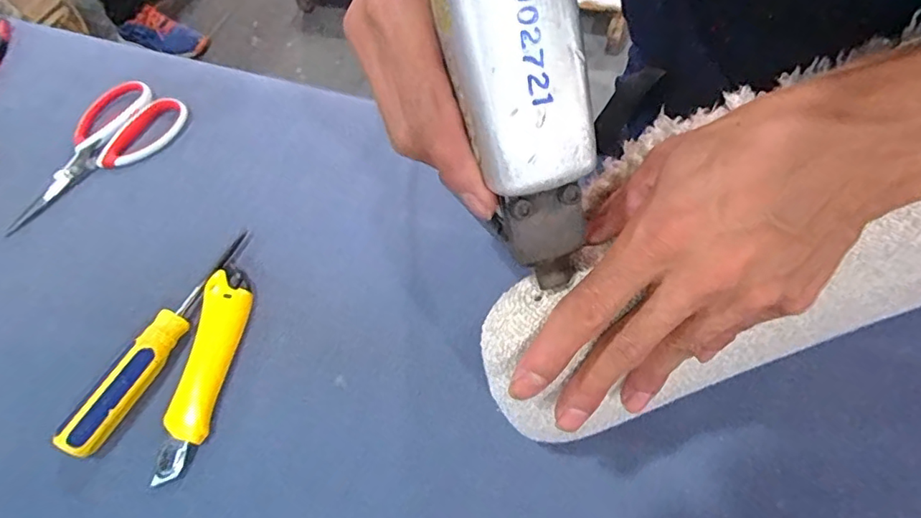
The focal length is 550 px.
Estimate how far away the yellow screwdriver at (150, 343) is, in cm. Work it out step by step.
Opposite edges: (249, 233), (63, 452)
True size parallel to the image plane ≈ 21.9 cm
Size in the image = √((249 - 63)² + (452 - 233)²) = 287 px
Depth = focal length · true size / size in the image = 550 · 21.9 / 287 = 42.0 cm
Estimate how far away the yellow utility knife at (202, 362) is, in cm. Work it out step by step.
Opposite edges: (237, 268), (169, 483)
True size parallel to the image plane ≈ 17.0 cm
Size in the image = √((237 - 169)² + (483 - 268)²) = 225 px
Depth = focal length · true size / size in the image = 550 · 17.0 / 225 = 41.6 cm
